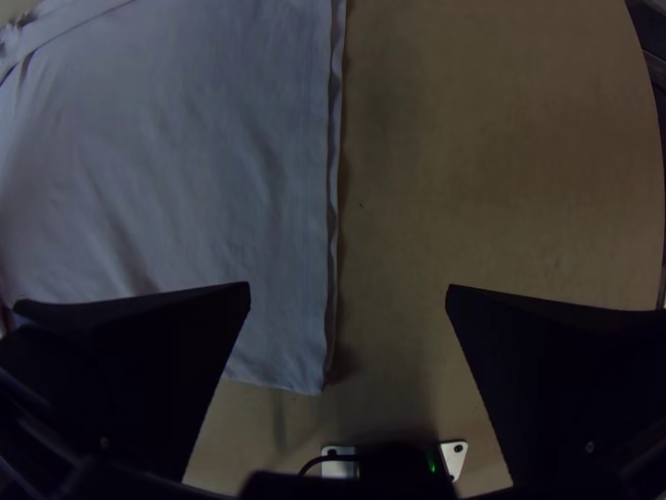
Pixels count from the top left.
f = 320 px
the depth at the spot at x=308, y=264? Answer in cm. 19.5
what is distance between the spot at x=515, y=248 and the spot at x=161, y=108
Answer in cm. 26.7
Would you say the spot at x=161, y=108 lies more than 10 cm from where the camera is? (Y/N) Y
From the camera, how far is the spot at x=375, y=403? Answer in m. 0.207
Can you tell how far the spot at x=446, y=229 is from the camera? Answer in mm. 188
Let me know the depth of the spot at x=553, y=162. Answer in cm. 17.6
